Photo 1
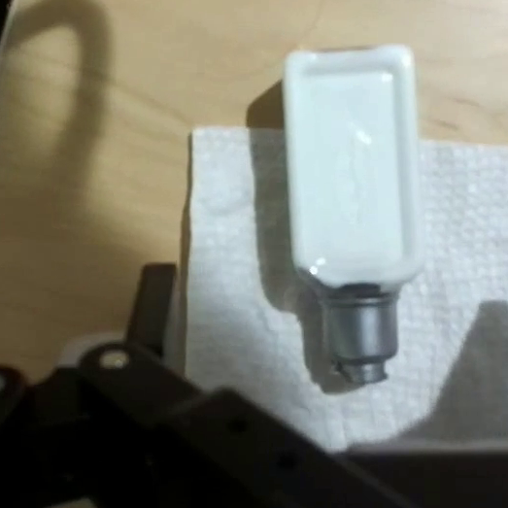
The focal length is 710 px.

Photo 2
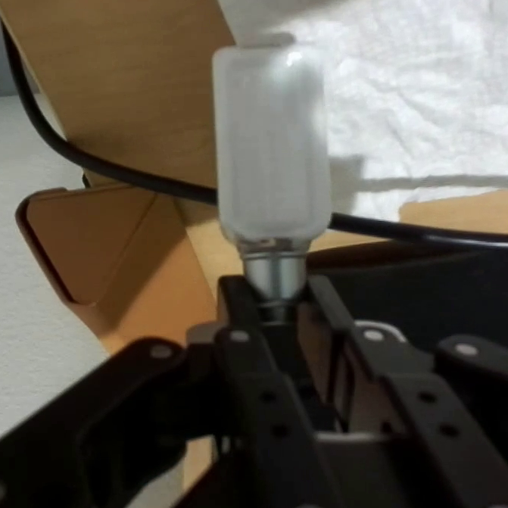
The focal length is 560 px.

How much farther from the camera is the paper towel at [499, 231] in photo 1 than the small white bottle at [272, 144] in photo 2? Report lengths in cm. 3.4
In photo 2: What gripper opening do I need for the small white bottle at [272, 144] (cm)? 3.1
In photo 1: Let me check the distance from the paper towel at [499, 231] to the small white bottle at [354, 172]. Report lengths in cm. 4.7
